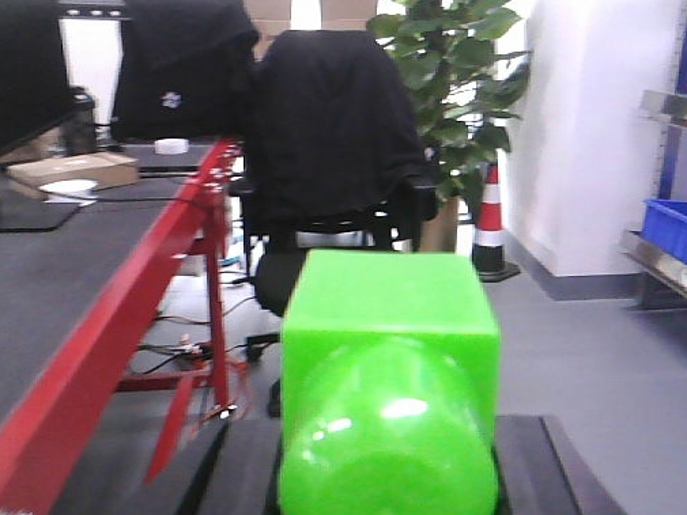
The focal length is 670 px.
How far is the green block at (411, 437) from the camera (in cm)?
9.2
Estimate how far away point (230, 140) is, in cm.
226.8
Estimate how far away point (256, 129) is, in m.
2.236
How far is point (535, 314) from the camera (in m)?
2.738
